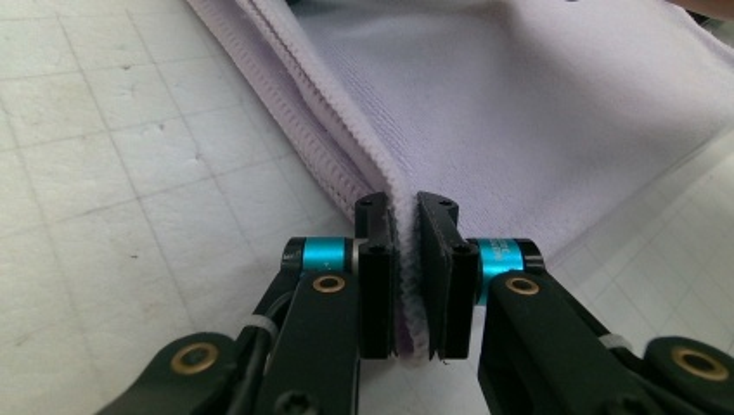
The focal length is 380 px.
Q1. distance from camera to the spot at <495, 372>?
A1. 72 mm

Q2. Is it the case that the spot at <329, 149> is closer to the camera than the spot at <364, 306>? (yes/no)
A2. no

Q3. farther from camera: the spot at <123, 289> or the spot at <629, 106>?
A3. the spot at <629, 106>

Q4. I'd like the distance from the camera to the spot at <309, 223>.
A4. 113 mm

